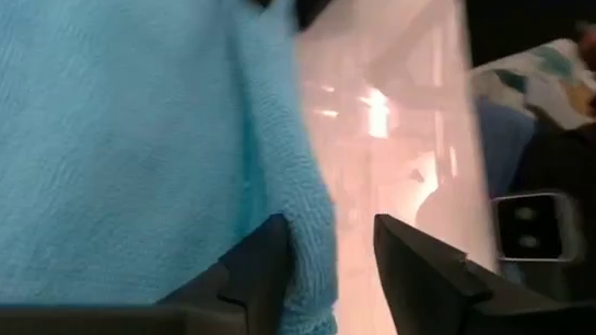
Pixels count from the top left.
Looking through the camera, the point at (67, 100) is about 11 centimetres away.
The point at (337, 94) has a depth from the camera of 19 centimetres.
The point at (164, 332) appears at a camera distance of 3 centimetres.
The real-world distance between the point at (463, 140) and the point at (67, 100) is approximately 24 centimetres.
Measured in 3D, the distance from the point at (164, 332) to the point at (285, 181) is 8 centimetres.
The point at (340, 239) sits 17 centimetres from the camera.
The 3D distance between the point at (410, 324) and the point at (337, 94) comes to 13 centimetres.
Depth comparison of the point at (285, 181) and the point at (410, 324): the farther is the point at (285, 181).
